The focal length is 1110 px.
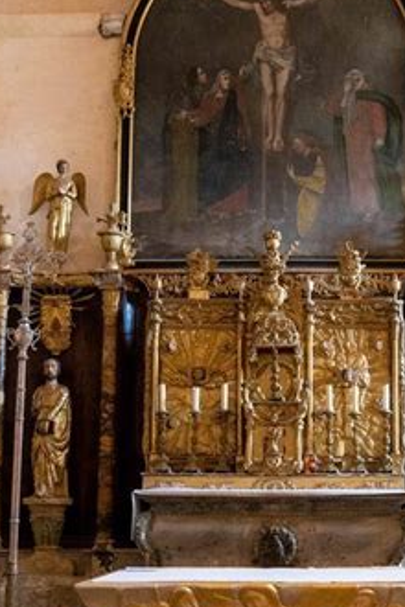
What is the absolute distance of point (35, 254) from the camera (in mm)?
10634

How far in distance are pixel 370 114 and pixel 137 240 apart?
2.59 meters

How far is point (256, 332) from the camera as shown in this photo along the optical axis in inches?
394

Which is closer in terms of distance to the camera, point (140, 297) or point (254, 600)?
point (254, 600)

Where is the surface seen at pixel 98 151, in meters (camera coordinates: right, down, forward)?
(-1.03, -1.50, 10.99)

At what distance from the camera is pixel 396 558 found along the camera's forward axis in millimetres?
8871

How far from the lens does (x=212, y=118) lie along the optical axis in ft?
35.5

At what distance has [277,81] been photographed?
10863 mm

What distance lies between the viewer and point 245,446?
9.82 m

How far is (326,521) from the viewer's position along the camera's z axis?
906 cm

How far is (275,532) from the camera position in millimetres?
8878

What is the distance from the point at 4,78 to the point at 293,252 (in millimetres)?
3418

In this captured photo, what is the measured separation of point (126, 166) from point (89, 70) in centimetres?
117

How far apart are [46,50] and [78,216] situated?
5.76 ft

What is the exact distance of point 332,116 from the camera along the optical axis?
10.8 meters

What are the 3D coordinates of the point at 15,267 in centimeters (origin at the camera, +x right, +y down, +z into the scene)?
(-174, -33, 1039)

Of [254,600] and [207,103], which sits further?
[207,103]

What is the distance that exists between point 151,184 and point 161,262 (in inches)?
31.0

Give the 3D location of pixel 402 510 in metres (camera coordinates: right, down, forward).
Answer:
(1.64, 1.70, 9.02)

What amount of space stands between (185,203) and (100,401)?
2.08 meters
